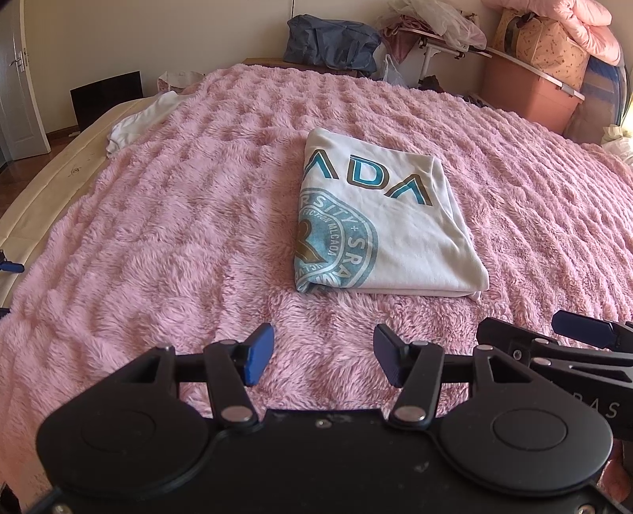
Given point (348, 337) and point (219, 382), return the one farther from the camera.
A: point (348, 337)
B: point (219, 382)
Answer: A
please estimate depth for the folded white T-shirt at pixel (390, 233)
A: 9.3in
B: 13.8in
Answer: B
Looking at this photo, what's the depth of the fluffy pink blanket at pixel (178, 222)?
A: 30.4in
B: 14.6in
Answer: B
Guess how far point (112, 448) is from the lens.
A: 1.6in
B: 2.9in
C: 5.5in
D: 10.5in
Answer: A
